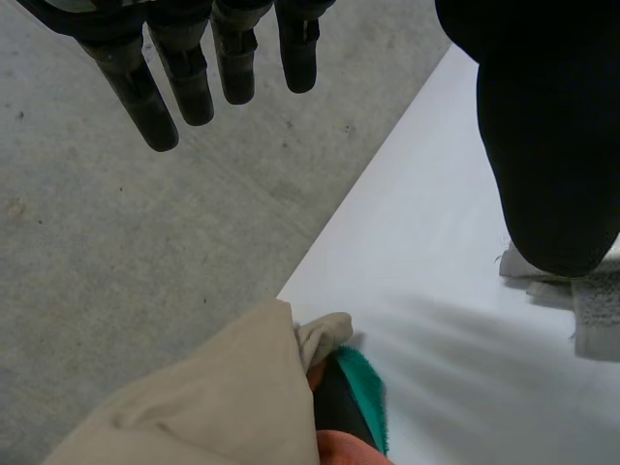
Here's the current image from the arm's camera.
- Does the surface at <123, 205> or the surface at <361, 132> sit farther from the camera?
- The surface at <361, 132>
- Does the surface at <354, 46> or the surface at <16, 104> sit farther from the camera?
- The surface at <354, 46>
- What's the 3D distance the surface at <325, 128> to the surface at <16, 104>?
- 19 inches
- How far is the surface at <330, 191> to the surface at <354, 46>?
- 12 inches
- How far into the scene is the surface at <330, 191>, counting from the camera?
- 29 inches
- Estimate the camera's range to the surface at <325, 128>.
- 29 inches
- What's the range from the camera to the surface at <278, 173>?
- 27 inches
